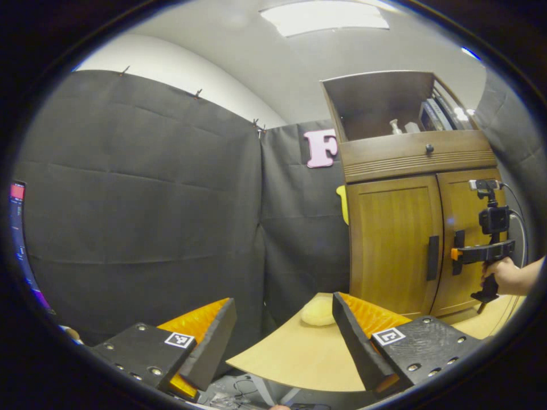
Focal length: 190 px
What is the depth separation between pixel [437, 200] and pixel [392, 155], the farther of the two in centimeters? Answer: 8.6 centimeters
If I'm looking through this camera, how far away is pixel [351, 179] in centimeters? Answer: 50.4 centimeters
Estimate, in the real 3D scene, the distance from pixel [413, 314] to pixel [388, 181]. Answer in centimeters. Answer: 47.8 centimeters
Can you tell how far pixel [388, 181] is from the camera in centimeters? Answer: 44.4 centimeters
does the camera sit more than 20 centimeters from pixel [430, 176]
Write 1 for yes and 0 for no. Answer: 1
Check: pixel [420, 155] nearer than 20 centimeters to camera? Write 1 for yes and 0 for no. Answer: 0
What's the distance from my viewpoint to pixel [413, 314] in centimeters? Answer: 32.7 centimeters
